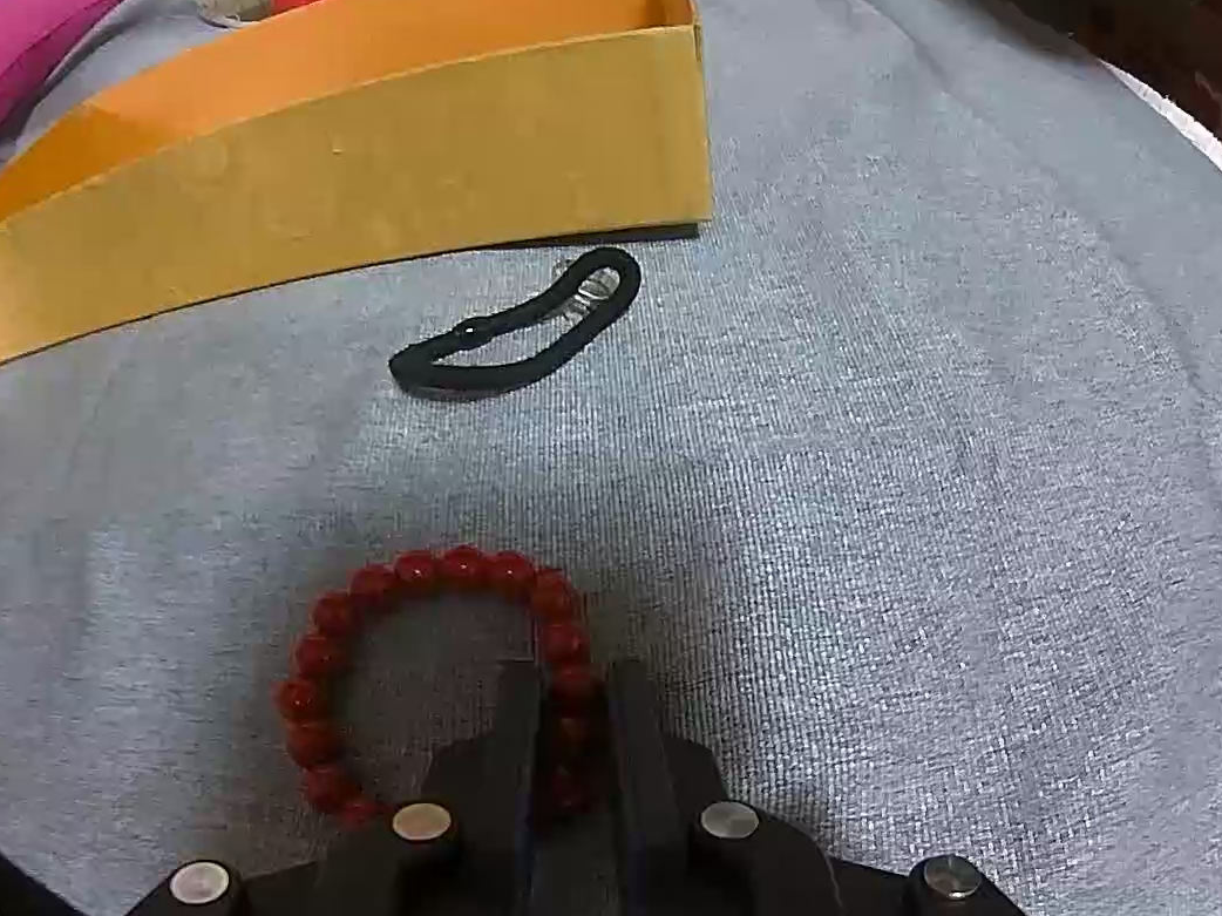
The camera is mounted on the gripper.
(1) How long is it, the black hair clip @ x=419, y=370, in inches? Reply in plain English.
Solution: Best guess, 2.6 inches.
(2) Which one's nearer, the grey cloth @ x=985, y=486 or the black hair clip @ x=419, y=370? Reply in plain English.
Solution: Looks like the grey cloth.
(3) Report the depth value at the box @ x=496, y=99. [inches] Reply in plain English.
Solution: It's 6.7 inches away.
